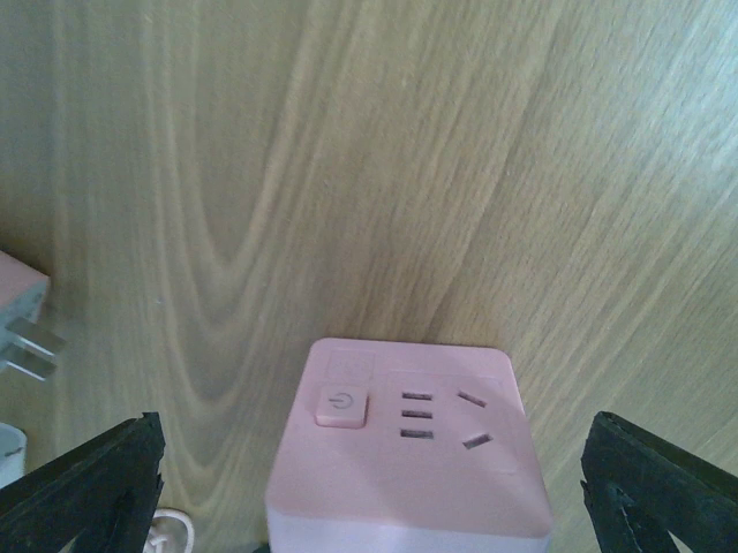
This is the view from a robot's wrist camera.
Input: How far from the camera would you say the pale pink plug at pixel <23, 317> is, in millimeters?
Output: Roughly 138 mm from the viewpoint.
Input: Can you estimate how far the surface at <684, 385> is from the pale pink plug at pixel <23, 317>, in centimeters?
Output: About 20 cm, straight-line.
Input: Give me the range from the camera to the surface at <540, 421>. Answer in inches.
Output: Roughly 6 in.
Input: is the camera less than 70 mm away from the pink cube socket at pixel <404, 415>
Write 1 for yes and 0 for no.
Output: 0
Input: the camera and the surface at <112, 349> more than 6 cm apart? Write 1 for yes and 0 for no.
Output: 1
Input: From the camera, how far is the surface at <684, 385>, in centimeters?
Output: Looks like 14 cm.
